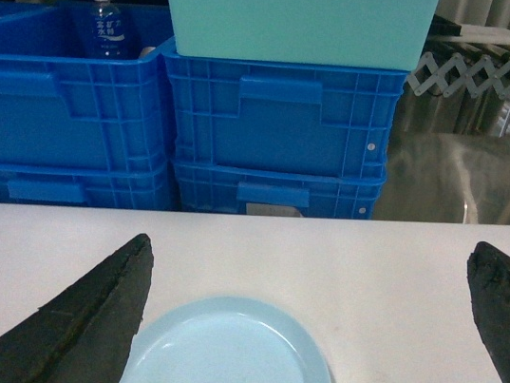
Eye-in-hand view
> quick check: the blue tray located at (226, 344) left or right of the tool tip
left
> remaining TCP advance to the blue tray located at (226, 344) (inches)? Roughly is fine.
6 in
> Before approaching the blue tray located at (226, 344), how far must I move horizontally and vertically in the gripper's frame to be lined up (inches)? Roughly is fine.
2 in left, then 10 in down
